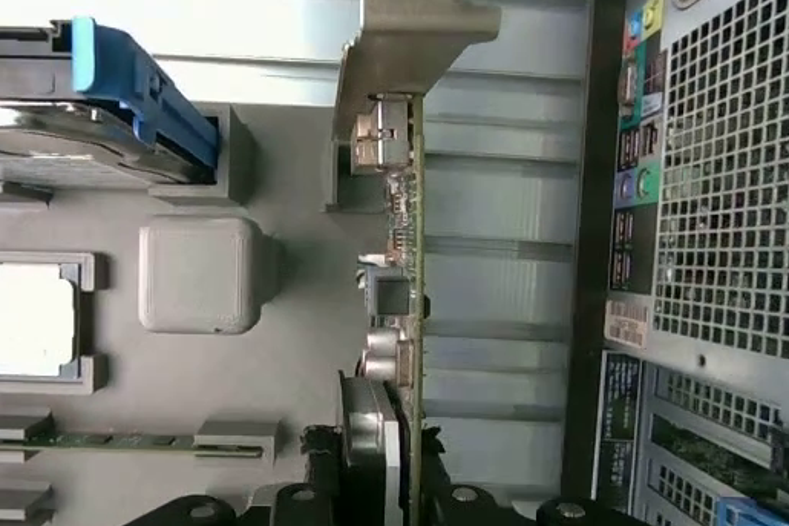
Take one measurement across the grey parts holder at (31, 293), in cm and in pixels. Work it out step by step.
Actual size ≈ 6.4 cm
Edge pixels: (36, 252), (36, 393)
Apparent size = 393 - 252 = 141 px
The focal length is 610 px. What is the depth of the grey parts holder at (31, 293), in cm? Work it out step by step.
Distance from the camera = focal length · actual size / apparent size = 610 · 6.4 / 141 = 27.7 cm
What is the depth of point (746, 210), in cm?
18.1
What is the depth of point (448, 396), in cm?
29.1
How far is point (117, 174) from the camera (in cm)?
21.8
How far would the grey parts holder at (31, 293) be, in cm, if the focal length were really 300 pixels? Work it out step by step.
Distance from the camera = focal length · actual size / apparent size = 300 · 6.4 / 141 = 13.6 cm
